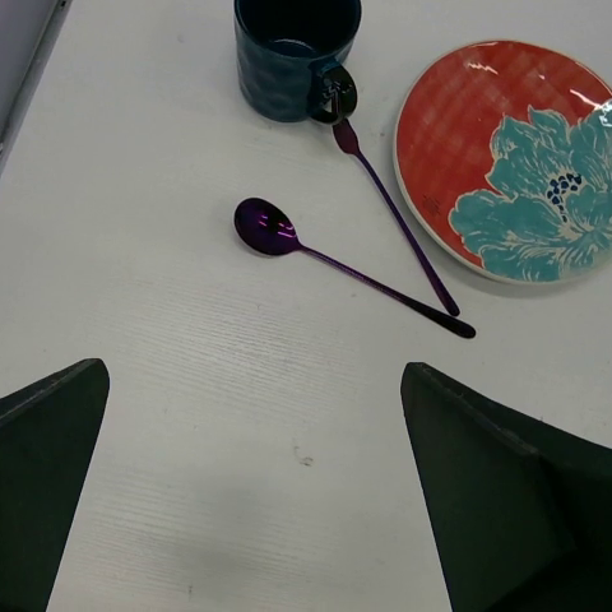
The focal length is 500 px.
Operator: If this photo were mirrored horizontally, which would appear on the right, the mug or the teal flower @ <565, 209>?
Robot: The mug.
Operator: Turn the picture a full 360 degrees. Is the mug now to the left or right of the teal flower @ <565, 209>?
Robot: Left.
Operator: What sign is the plate @ <523, 162>'s horizontal offset from centre if rightward counts as positive, negative or positive?
Robot: Positive.
